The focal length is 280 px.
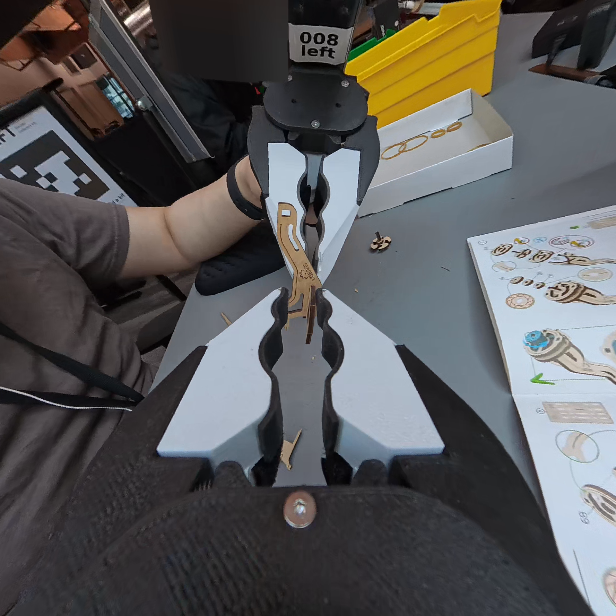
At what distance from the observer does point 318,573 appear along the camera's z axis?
0.137 ft

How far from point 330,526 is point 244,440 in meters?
0.028

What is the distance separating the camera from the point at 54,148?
0.654 meters

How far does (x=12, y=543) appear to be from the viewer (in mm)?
219

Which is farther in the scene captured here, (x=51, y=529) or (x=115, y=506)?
(x=51, y=529)

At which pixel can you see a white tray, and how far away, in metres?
(440, 176), 0.317 metres

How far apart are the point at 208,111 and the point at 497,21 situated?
84.6 cm

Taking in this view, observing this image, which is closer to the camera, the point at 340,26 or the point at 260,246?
the point at 340,26

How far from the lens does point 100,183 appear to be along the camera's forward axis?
72.9 centimetres

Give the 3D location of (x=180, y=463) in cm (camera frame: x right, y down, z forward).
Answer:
(-2.8, 3.4, 6.0)

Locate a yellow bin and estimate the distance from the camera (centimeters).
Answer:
(430, 58), 40.0 centimeters

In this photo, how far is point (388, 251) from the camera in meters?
0.301

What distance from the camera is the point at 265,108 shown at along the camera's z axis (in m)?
0.192

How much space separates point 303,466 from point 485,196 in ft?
1.013

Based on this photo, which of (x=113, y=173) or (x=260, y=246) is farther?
(x=113, y=173)

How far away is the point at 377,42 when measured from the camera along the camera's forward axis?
2.363ft

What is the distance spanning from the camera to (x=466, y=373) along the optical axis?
0.185 metres

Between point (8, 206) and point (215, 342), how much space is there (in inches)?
15.34

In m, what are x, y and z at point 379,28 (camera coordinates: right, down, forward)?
(0.220, -0.873, 0.902)
